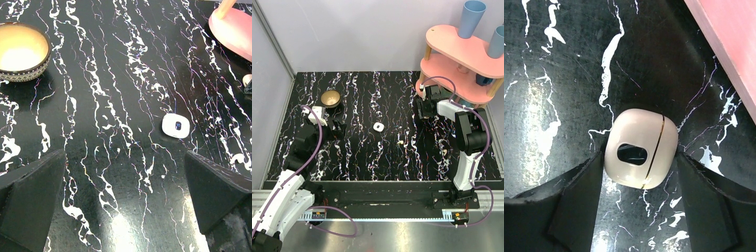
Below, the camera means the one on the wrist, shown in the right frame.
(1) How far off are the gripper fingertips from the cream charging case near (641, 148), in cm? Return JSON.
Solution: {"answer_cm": 2.0}
